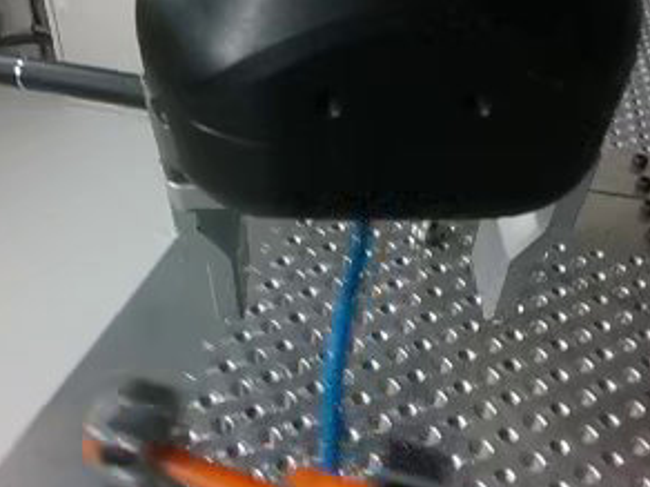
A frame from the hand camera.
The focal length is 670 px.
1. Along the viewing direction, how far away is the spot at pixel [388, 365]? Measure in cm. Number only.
29.7
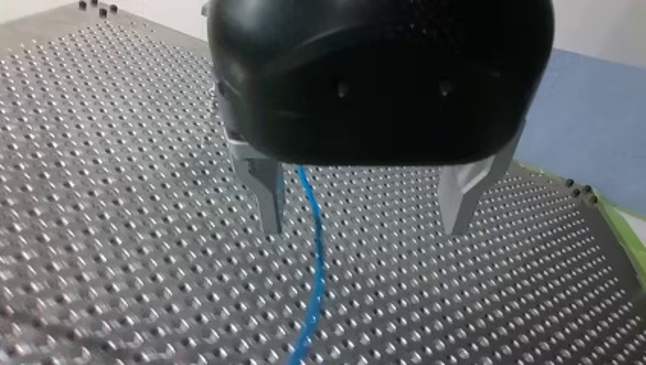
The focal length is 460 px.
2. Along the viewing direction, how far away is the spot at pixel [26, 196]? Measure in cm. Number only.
33.8
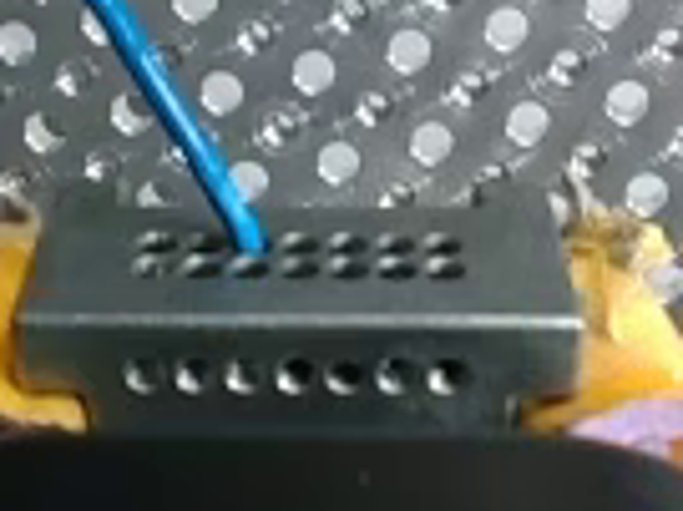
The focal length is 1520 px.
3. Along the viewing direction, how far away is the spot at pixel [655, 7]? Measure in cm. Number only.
29.9
